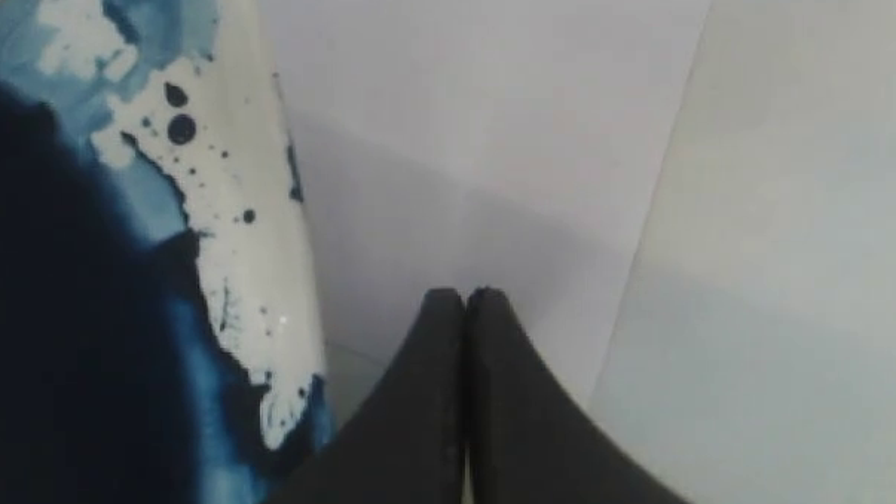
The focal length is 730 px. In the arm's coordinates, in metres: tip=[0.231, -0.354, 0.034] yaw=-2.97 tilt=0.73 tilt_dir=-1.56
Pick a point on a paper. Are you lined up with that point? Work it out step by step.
Paper: pixel (473, 20)
Spot straight below the gripper: (455, 350)
Error right in the picture ≈ 0.003 m
Error up in the picture ≈ 0.066 m
Picture right, in the arm's axes = (cos(yaw), sin(yaw)) = (cos(-2.97), sin(-2.97)) = (-0.985, -0.171)
Picture up, in the arm's axes = (-sin(yaw), cos(yaw)) = (0.171, -0.985)
Move = error right * picture right + error up * picture up = 0.003 * (-0.985, -0.171) + 0.066 * (0.171, -0.985) = (0.008, -0.066) m
Goal = tip + move = (0.231, -0.354) + (0.008, -0.066) = (0.239, -0.420) m
Length of the move = sqrt(0.008^2 + (-0.066)^2) = 0.066 m
Lined up (within 0.02 m)? 0.066 >= 0.02, so no
